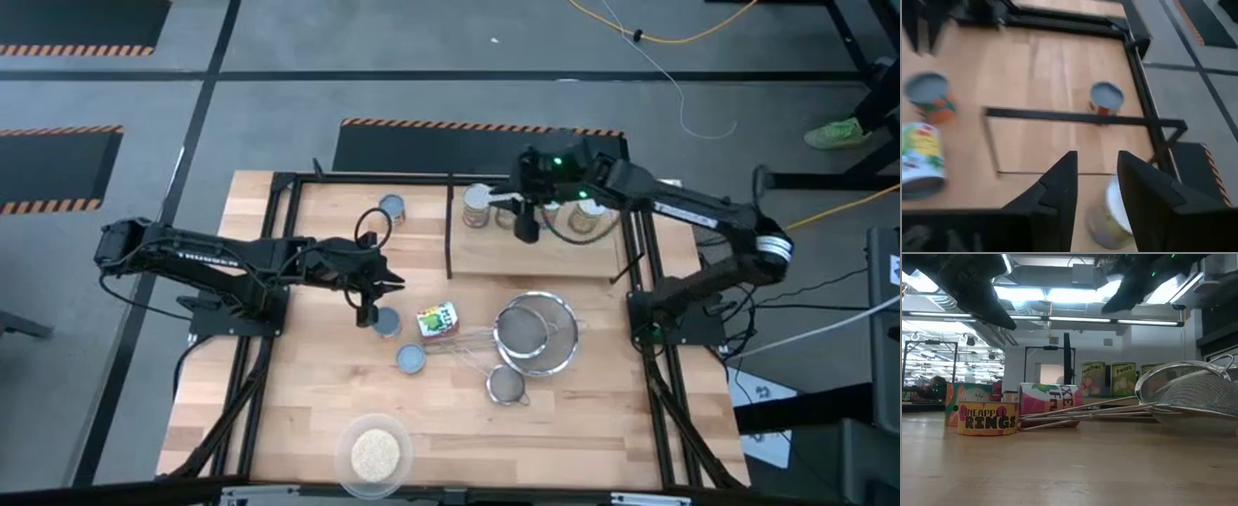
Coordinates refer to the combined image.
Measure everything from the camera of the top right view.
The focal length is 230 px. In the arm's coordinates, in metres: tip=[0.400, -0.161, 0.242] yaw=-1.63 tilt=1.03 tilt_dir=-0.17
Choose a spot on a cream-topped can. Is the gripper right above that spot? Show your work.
Cream-topped can: at (1108, 209)
Going straight down, the gripper lands at: (1054, 250)
Error right in the picture ≈ 0.038 m
Error up in the picture ≈ 0.015 m
Picture right, in the arm's axes = (cos(yaw), sin(yaw)) = (cos(-1.63), sin(-1.63)) = (-0.059, -0.998)
Picture up, in the arm's axes = (-sin(yaw), cos(yaw)) = (0.998, -0.059)
Move = error right × picture right + error up × picture up = 0.038 × (-0.059, -0.998) + 0.015 × (0.998, -0.059) = (0.013, -0.039) m
Goal = tip + move = (0.400, -0.161) + (0.013, -0.039) = (0.413, -0.200) m
Distance to move = √(0.013² + (-0.039)²) = 0.041 m
Lined up (within 0.02 m)? 0.041 ≥ 0.02, so no
